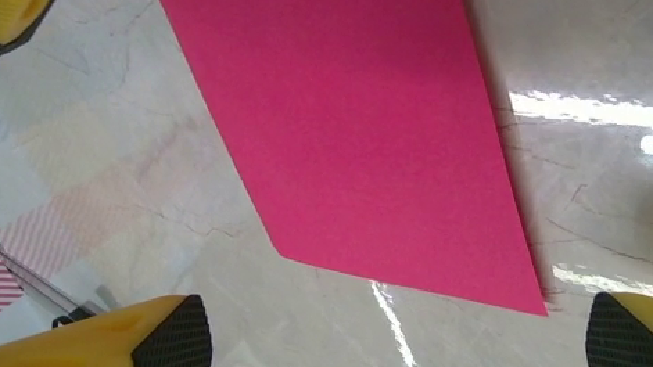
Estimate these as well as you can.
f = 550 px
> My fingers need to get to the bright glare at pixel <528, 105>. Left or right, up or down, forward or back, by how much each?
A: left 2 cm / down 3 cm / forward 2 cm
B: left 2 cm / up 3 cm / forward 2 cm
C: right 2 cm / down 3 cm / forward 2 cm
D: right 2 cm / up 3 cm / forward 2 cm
D
